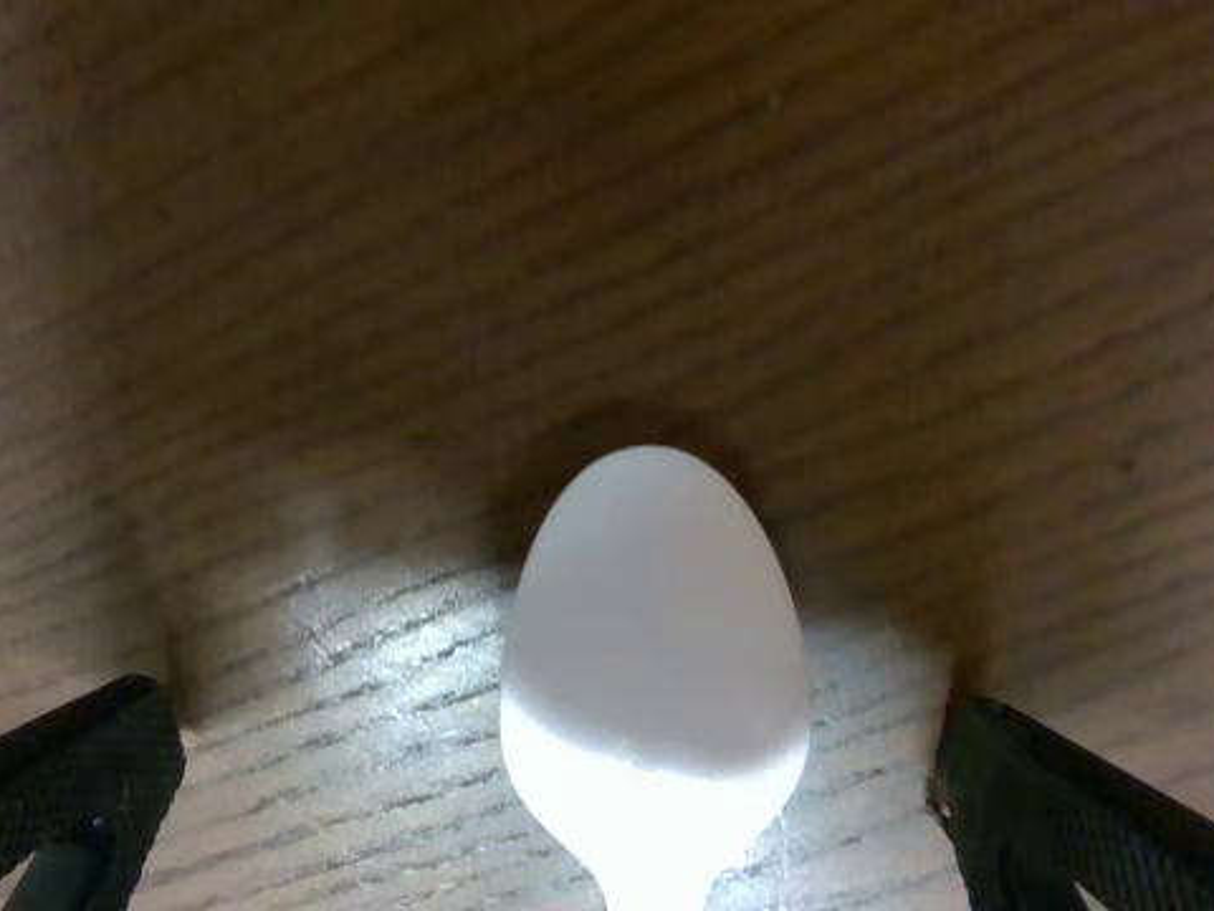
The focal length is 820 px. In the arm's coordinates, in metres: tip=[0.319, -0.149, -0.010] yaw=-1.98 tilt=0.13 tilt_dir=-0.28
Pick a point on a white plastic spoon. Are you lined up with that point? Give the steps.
White plastic spoon: pixel (651, 633)
Going straight down, the gripper lands at: (552, 753)
Gap right in the picture ≈ 0.011 m
Gap up in the picture ≈ 0.018 m
Picture right, in the arm's axes = (cos(yaw), sin(yaw)) = (cos(-1.98), sin(-1.98)) = (-0.398, -0.917)
Picture up, in the arm's axes = (-sin(yaw), cos(yaw)) = (0.917, -0.398)
Move = gap right × picture right + gap up × picture up = 0.011 × (-0.398, -0.917) + 0.018 × (0.917, -0.398) = (0.012, -0.017) m
New position = tip + move = (0.319, -0.149) + (0.012, -0.017) = (0.331, -0.166) m
Length of the move = √(0.012² + (-0.017)²) = 0.021 m
Lined up (within 0.02 m)? 0.021 ≥ 0.02, so no
